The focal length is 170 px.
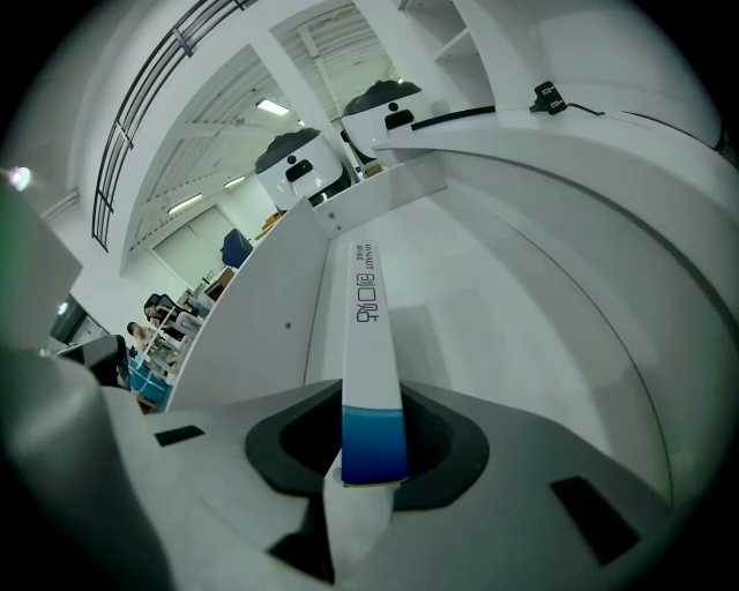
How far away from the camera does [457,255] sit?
189 mm

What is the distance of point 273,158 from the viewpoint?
0.773 metres

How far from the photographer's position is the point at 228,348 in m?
0.108

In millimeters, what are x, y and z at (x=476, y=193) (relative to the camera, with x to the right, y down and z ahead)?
(167, -159, 223)

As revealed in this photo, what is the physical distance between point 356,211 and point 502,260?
290 millimetres

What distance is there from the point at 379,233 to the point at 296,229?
0.143m

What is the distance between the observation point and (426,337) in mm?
146

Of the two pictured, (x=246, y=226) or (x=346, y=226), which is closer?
(x=346, y=226)

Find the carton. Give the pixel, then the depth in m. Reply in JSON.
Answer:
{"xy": [364, 335], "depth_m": 0.099}

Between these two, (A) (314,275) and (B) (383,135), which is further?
(B) (383,135)

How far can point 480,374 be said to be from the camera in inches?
4.21

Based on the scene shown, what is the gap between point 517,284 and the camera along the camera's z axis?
132 mm

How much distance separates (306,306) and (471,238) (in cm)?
23.1

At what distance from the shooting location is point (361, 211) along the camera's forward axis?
347 mm

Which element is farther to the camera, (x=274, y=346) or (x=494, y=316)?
(x=274, y=346)

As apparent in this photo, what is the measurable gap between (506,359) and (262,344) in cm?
19.9

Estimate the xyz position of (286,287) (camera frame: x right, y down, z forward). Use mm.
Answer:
(-99, -9, 200)

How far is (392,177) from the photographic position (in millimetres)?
302

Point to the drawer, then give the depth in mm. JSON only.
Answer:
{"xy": [508, 323], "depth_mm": 118}
